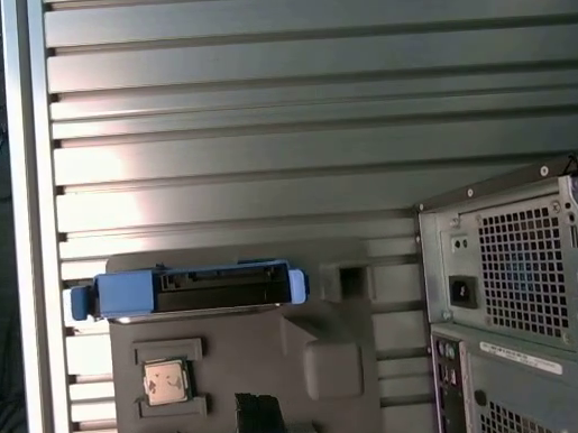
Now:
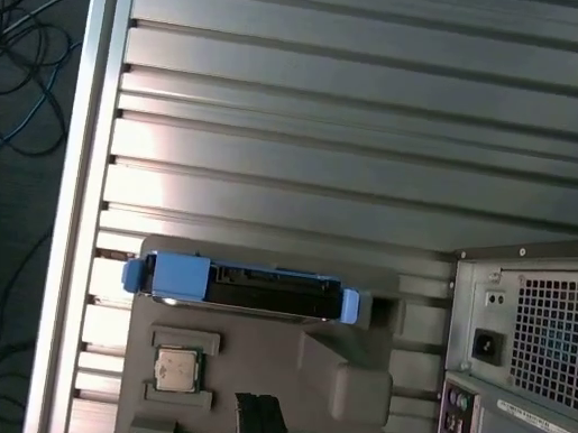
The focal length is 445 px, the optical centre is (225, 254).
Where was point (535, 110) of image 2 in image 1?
[462, 50]
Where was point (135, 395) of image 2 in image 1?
[131, 415]
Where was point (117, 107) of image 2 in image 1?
[52, 138]
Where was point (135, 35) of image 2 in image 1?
[54, 64]
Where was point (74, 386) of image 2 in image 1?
[71, 419]
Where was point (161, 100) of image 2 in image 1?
[93, 122]
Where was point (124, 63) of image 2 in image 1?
[49, 94]
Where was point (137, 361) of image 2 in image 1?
[125, 382]
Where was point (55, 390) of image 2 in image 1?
[54, 427]
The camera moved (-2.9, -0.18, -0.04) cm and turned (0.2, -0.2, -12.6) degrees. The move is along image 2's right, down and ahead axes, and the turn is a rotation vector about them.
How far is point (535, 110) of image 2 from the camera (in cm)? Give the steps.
Match in image 1: (462, 50)
Lens distortion: small
Without the rotation = (462, 50) rotated by (-0.2, 0.2, 12.6) degrees = (502, 108)
Shift in x = 502 - 535 = -33 px
Pixels from centre = 502 - 225 = 277 px
Depth = (focal length * move right - pixels from centre * move ahead) / shift = (445 * (-2.9) - 277 * (-0.04)) / (-33) = (-1290.5 - (-11.08)) / (-33) = -1279.42 / (-33) = 38.8 cm
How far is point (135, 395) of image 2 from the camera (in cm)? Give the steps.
Match in image 1: (131, 415)
Lens distortion: small
Without the rotation = (131, 415) rotated by (-0.2, 0.2, 12.6) degrees = (99, 392)
Shift in x = 99 - 135 = -36 px
Pixels from centre = 99 - 225 = -126 px
Depth = (focal length * move right - pixels from centre * move ahead) / shift = (445 * (-2.9) - (-126) * (-0.04)) / (-36) = (-1290.5 - 5.04) / (-36) = -1295.54 / (-36) = 36.0 cm
